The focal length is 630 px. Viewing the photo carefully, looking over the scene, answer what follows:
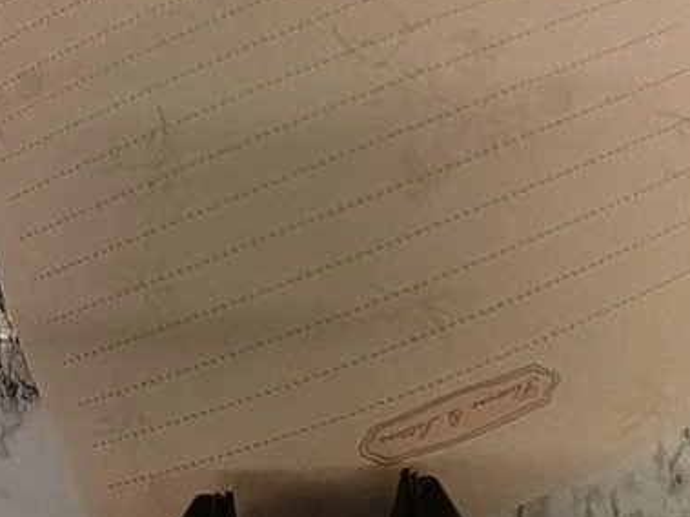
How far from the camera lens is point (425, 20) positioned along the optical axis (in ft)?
0.337

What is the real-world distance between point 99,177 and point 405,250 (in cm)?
5.5

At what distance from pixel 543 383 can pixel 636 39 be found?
0.063 metres

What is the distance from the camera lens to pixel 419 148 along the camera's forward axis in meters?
0.102

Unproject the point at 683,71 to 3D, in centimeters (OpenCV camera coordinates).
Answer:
(6.2, -3.2, 10.0)

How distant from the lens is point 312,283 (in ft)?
0.338

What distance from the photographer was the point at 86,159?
0.347 ft

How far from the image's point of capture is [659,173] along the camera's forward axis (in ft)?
0.328

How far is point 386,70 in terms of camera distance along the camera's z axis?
10.3 centimetres

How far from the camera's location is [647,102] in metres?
0.100

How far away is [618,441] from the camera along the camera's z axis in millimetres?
100

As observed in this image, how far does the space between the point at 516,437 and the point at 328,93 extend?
66mm

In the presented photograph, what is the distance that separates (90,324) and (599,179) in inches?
3.62

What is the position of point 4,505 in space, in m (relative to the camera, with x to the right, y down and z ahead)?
(-0.066, 0.050, 0.105)

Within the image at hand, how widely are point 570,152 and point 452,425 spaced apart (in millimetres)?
49

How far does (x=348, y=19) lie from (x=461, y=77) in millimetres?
22

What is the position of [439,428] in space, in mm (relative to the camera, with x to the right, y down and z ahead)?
(16, 28, 101)

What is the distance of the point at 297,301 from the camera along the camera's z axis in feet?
0.338
